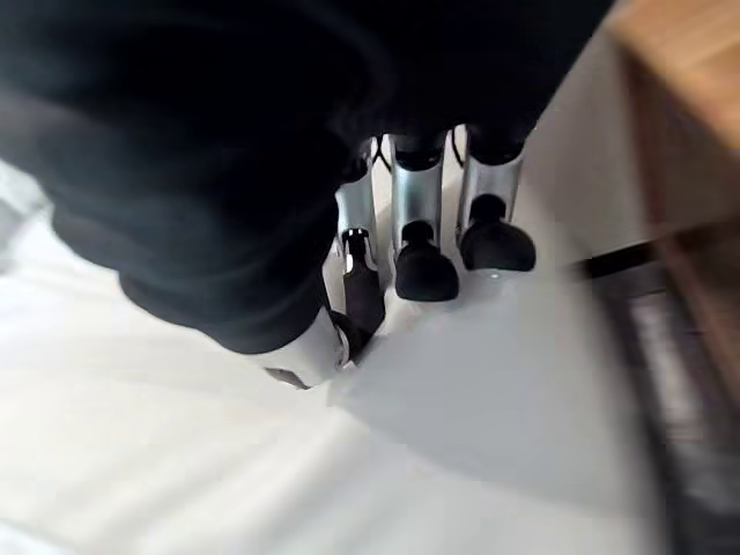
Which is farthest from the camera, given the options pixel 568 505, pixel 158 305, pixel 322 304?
pixel 568 505

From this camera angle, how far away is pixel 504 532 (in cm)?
15.9

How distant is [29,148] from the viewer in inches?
1.95

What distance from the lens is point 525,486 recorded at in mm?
167

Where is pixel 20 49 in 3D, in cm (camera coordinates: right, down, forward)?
(-3.8, -2.8, 4.0)

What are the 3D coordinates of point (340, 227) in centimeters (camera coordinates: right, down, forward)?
(-0.6, -3.1, 16.8)

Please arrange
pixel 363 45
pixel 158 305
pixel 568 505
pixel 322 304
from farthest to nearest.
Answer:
1. pixel 568 505
2. pixel 322 304
3. pixel 158 305
4. pixel 363 45

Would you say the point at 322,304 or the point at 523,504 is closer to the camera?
the point at 322,304

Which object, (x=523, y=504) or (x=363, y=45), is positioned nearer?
(x=363, y=45)

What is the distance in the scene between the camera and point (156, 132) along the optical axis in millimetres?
49

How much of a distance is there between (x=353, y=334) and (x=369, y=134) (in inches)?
4.17

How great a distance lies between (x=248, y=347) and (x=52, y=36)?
70 mm

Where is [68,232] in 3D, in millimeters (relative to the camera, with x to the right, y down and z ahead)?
(-50, -11, 65)

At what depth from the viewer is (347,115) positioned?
6.4 centimetres

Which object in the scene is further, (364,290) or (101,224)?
(364,290)

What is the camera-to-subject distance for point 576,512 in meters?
0.16

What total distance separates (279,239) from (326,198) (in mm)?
13

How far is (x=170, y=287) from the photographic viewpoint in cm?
7.3

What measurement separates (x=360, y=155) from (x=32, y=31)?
121mm

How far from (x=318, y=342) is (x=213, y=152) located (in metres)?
0.07

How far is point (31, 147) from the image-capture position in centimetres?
4.9

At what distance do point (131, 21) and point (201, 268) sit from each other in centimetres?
3.8

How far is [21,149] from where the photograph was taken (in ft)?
0.16
